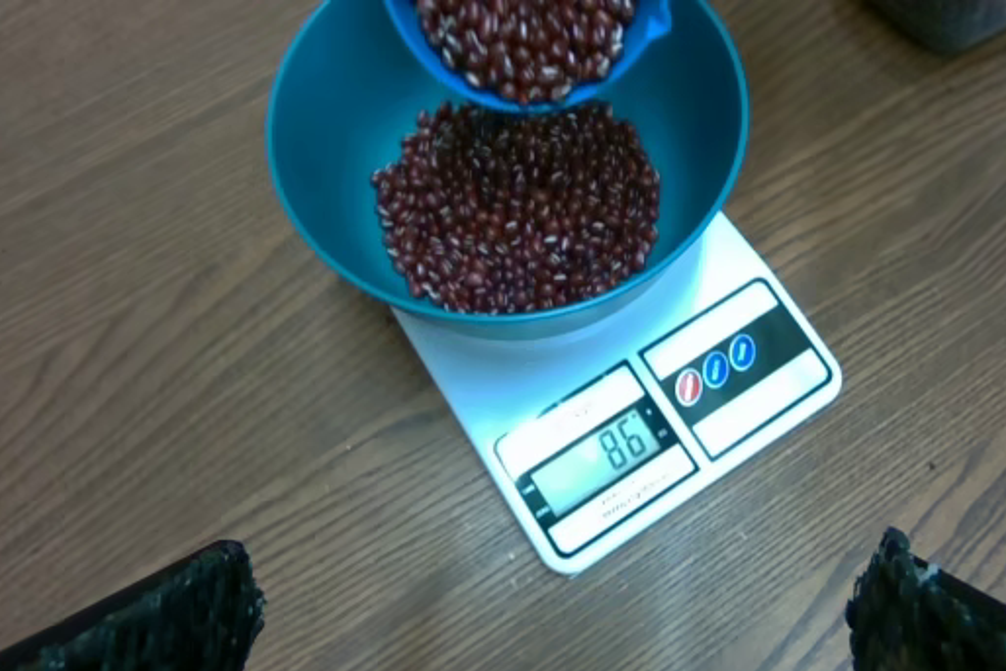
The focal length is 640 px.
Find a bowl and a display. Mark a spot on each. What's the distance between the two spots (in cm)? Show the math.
Bowl: at (355, 87), depth ≈ 25.9 cm
Display: at (619, 443), depth ≈ 26.6 cm
Gap across the image ≈ 18.2 cm
Depth gap = 26.6 - 25.9 = 0.7 cm
Straight-line distance = sqrt(gap across the image^2 + depth gap^2) = sqrt(18.2^2 + 0.7^2) = 18.2 cm
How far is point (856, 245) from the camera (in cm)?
31.4
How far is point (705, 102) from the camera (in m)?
0.25
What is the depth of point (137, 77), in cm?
35.7
